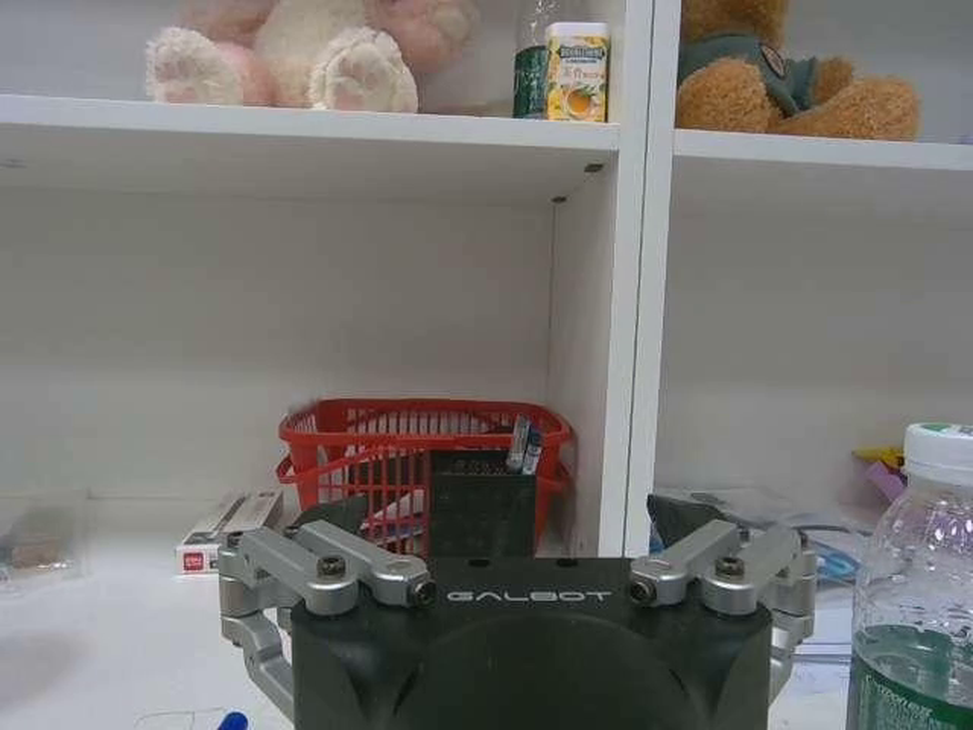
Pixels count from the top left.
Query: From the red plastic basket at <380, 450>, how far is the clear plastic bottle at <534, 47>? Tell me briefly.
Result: Around 34.7 cm.
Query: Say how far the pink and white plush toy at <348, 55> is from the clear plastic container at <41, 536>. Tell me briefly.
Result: Best guess: 46.3 cm.
